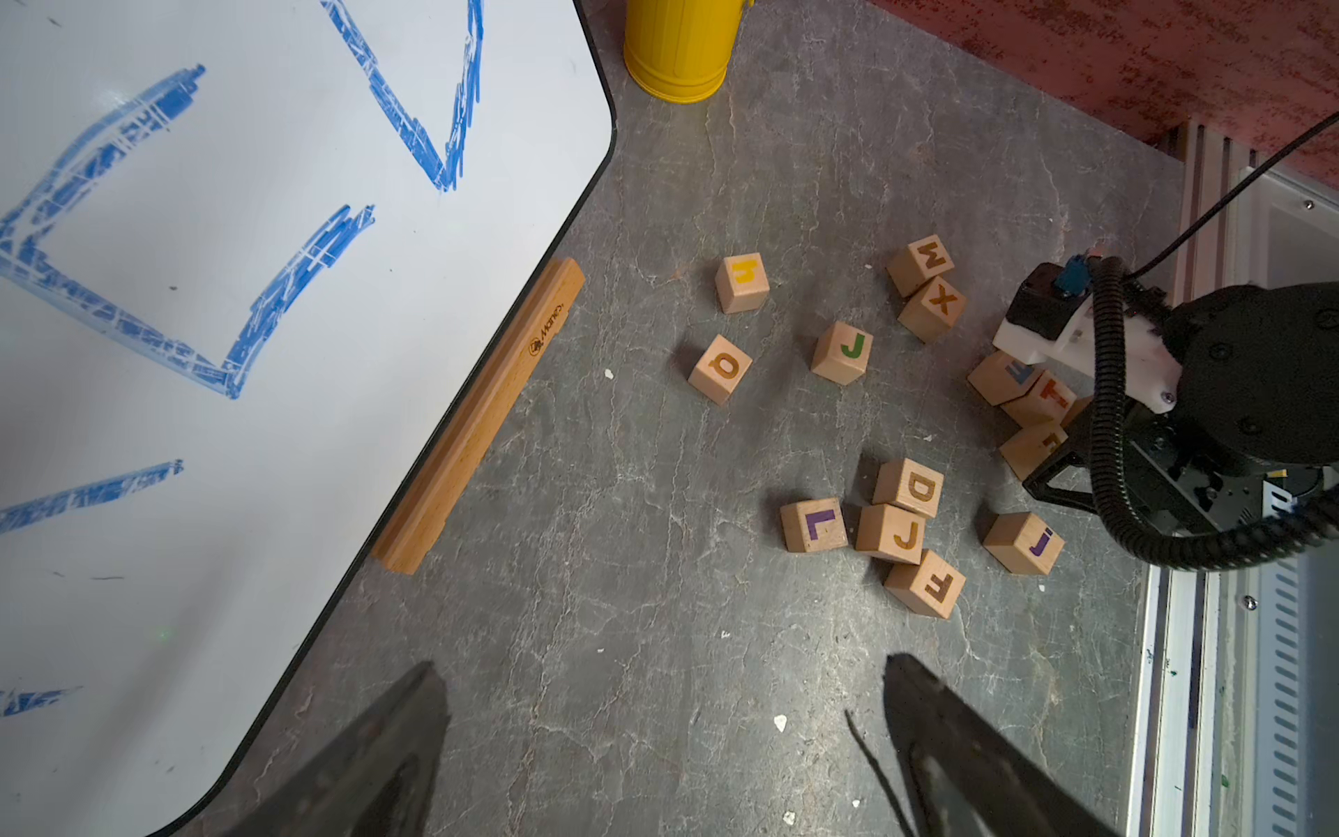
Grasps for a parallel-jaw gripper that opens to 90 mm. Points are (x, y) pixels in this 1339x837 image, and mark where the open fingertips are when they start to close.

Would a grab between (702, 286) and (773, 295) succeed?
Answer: Yes

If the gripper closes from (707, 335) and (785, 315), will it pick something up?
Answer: No

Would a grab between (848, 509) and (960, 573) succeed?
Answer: Yes

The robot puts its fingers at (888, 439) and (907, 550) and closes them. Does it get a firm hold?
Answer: No

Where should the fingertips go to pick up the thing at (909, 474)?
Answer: [[835, 498], [939, 545]]

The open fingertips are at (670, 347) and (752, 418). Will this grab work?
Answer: Yes

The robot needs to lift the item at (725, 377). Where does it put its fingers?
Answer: [[688, 355], [745, 397]]

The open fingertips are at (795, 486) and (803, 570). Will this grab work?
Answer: Yes

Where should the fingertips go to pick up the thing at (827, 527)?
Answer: [[805, 483], [813, 572]]

